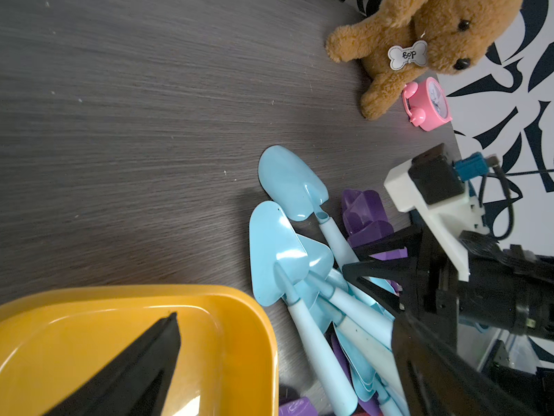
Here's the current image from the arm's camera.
Operator: Sideways and up-down adjustment to point the claw at the pale handle near x=341, y=395 in inches? Just the number. Count left and up as positive.
Robot: -2.0, -5.6
Operator: What's the approach-axis offset to the blue shovel near x=278, y=254 from the fingertips in inches? Just the number.
Robot: 4.7
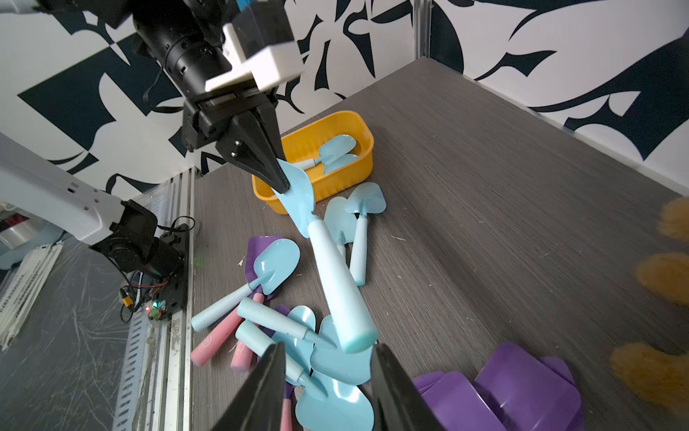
Operator: Sideways and up-down adjustment to point the claw at the pink handle near x=242, y=358 in inches? Just the number. Count left and up as positive.
Robot: 4.8, -8.6
Operator: What's the approach-axis offset to the pink handle near x=242, y=358 from the fingertips in inches? Just the number.
Robot: 5.9
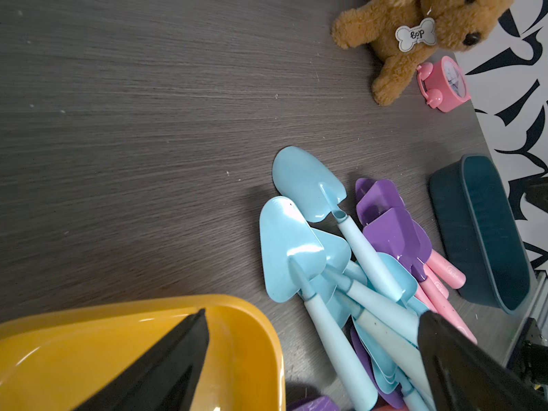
Operator: Sideways and up-down adjustment to point the claw at the pale handle near x=358, y=386 in inches? Just the number. Count left and up as positive.
Robot: -1.6, -5.1
Operator: What's the approach-axis offset to the blue shovel near x=292, y=249 from the fingertips in inches? Just the number.
Robot: 4.4
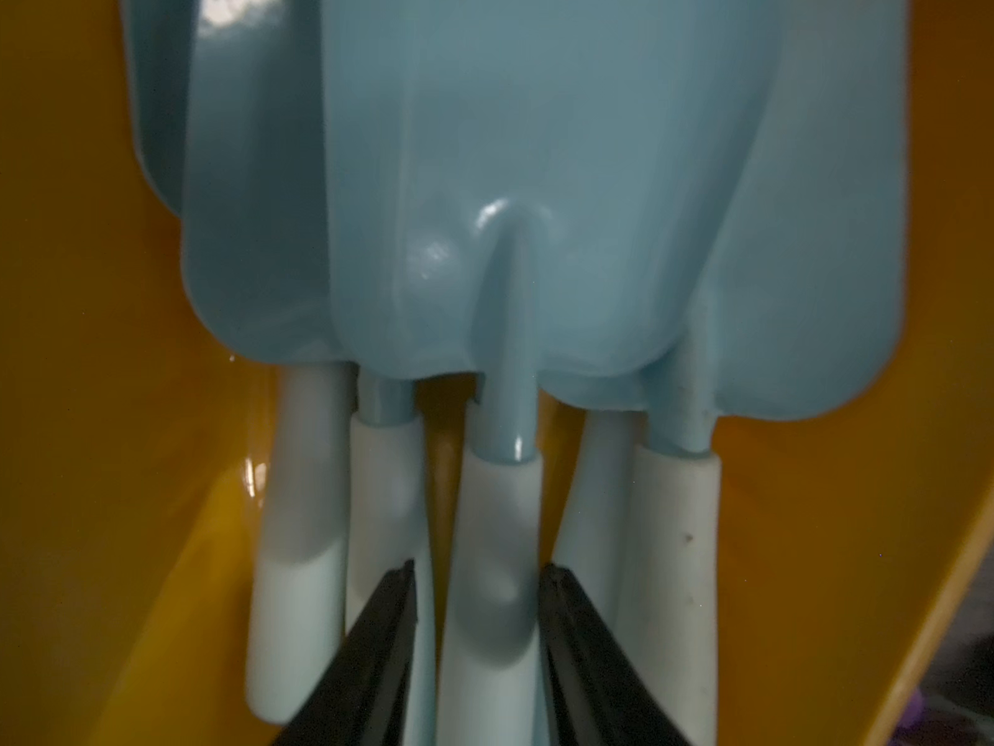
Operator: Sideways and up-down adjustment to point the claw at the yellow box near x=63, y=421 in inches? Just the number. Use signs: + is left and up.
Robot: 2.6, 1.9
